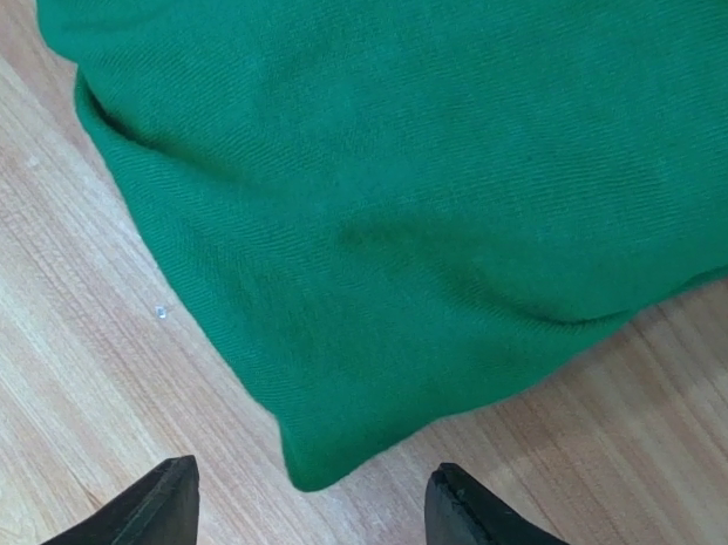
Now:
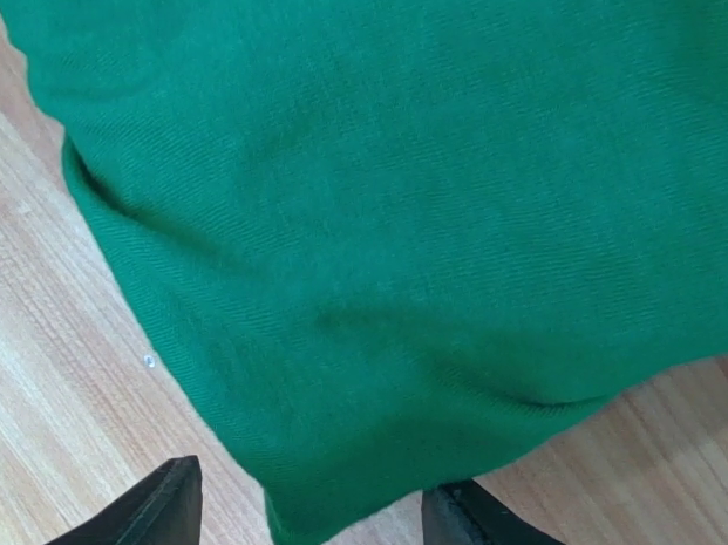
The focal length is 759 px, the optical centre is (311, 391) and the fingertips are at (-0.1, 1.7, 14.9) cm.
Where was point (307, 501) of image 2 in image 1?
[326, 433]
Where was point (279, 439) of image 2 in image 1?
[299, 370]
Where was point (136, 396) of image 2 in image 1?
[148, 349]
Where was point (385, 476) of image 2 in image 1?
[405, 403]
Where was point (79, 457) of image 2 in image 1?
[90, 413]
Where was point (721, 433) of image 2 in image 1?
out of view
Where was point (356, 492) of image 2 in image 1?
[377, 421]
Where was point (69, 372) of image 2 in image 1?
[79, 326]
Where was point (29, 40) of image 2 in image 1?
out of view
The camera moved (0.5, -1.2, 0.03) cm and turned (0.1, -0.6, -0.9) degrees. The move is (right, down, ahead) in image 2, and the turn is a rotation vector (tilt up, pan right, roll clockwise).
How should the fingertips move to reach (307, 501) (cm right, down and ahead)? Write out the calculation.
In image 1: (326, 433)
Lens distortion: small
Without the rotation = (326, 433) rotated by (-0.1, 0.6, 0.9) degrees = (333, 435)
Shift in y = 435 − 501 = -66 px
Pixels from centre = 435 − 391 = 44 px
Depth = (focal length × move down − pixels from centre × move ahead) ÷ shift = (759 × (-1.2) − 44 × 0.03) ÷ (-66) = (-910.8 − 1.32) ÷ (-66) = -912.12 ÷ (-66) = 13.8 cm
Right of the camera = (x − centre x) × depth ÷ focal length = (307 − 311) × 13.8 ÷ 759 = -0.1 cm
Down from the camera = (y − centre y) × depth ÷ focal length = (501 − 391) × 13.8 ÷ 759 = 2.0 cm
From the fingertips = (right, down, depth) − fingertips = (-0.1, 2.0, 13.8) − (-0.1, 1.7, 14.9) = (0.0, 0.3, -1.1) cm
Between the fingers? yes
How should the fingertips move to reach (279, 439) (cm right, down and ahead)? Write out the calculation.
In image 1: (299, 370)
Lens distortion: small
Without the rotation = (299, 370) rotated by (-0.1, 0.6, 0.9) degrees = (307, 371)
Shift in y = 371 − 439 = -68 px
Pixels from centre = 371 − 391 = -20 px
Depth = (focal length × move down − pixels from centre × move ahead) ÷ shift = (759 × (-1.2) − (-20) × 0.03) ÷ (-68) = (-910.8 − (-0.6)) ÷ (-68) = -910.2 ÷ (-68) = 13.4 cm
Right of the camera = (x − centre x) × depth ÷ focal length = (279 − 311) × 13.4 ÷ 759 = -0.6 cm
Down from the camera = (y − centre y) × depth ÷ focal length = (439 − 391) × 13.4 ÷ 759 = 0.8 cm
From the fingertips = (right, down, depth) − fingertips = (-0.6, 0.8, 13.4) − (-0.1, 1.7, 14.9) = (-0.5, -0.9, -1.5) cm
Between the fingers? maybe
